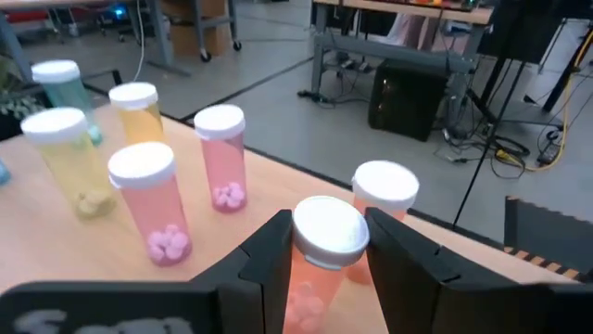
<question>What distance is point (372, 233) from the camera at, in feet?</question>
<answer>0.3 ft</answer>
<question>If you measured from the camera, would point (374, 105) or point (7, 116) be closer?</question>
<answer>point (7, 116)</answer>
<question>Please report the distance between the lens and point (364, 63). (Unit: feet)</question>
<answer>8.7 ft</answer>
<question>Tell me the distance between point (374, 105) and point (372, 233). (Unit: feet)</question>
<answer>7.4 ft</answer>
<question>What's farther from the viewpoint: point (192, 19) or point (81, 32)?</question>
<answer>point (81, 32)</answer>
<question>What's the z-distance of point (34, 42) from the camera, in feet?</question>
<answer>11.6 ft</answer>
